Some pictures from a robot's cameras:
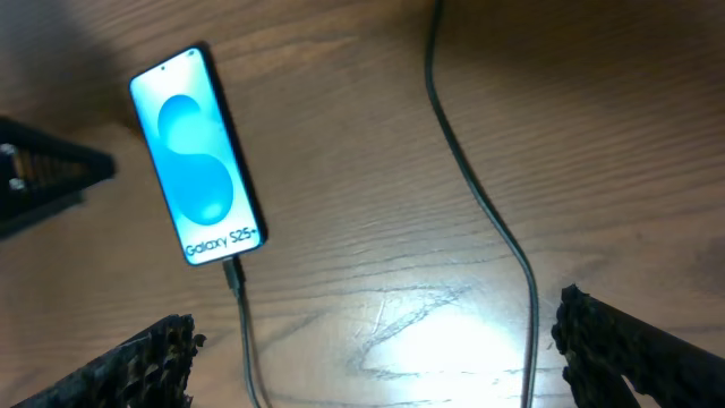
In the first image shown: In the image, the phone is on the left.
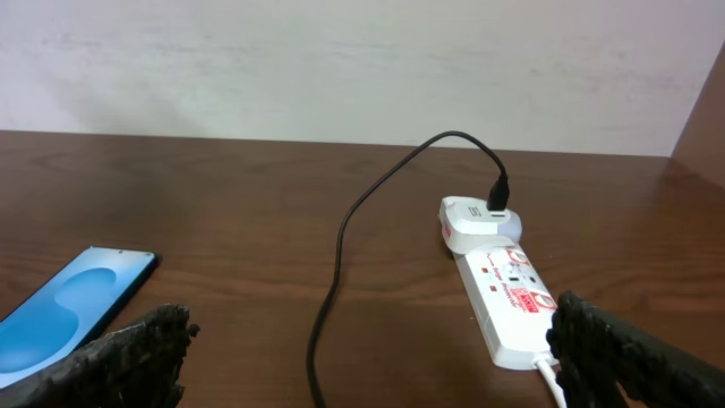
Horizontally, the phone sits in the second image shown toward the left.
